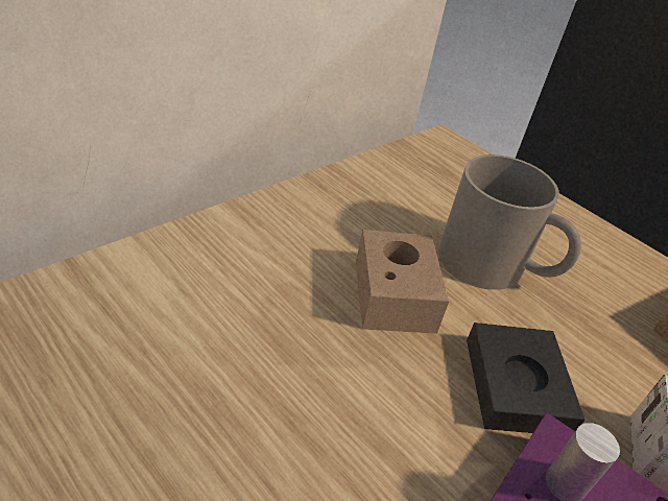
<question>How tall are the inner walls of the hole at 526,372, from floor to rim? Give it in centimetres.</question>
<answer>0.7 centimetres</answer>
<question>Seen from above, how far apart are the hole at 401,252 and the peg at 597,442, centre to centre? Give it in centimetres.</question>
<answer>21.4 centimetres</answer>
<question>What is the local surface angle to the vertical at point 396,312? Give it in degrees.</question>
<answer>0°</answer>
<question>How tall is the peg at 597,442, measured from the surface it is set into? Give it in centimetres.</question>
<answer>4.6 centimetres</answer>
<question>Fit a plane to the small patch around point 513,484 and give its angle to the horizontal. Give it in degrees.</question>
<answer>0°</answer>
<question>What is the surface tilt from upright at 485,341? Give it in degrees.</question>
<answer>90°</answer>
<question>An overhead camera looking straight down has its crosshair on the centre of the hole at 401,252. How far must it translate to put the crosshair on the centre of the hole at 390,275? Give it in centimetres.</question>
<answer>3.2 centimetres</answer>
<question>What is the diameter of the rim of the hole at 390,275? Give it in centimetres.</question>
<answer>1.0 centimetres</answer>
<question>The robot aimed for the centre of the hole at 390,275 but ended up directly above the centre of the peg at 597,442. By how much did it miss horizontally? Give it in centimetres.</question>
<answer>19.2 centimetres</answer>
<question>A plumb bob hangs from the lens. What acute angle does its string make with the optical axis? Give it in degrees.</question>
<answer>50°</answer>
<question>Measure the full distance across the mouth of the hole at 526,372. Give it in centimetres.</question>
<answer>3.3 centimetres</answer>
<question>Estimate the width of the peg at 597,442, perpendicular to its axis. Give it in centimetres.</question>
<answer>2.4 centimetres</answer>
